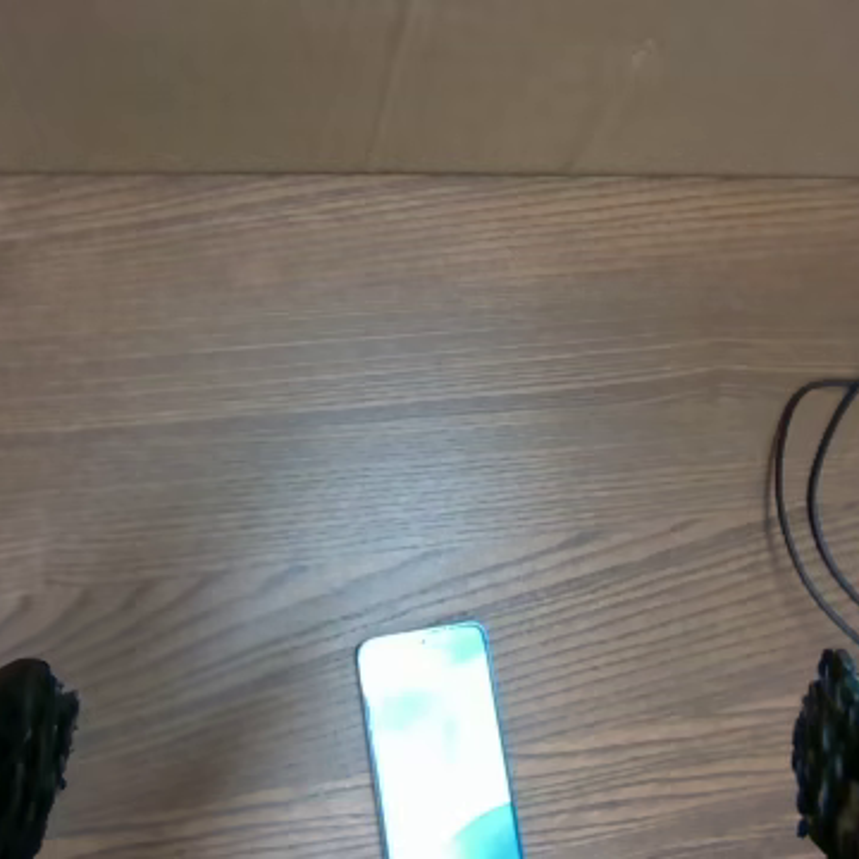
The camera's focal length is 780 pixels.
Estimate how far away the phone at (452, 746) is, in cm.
44.1
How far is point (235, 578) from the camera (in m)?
0.44
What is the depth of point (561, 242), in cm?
54.8
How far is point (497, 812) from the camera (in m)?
0.43
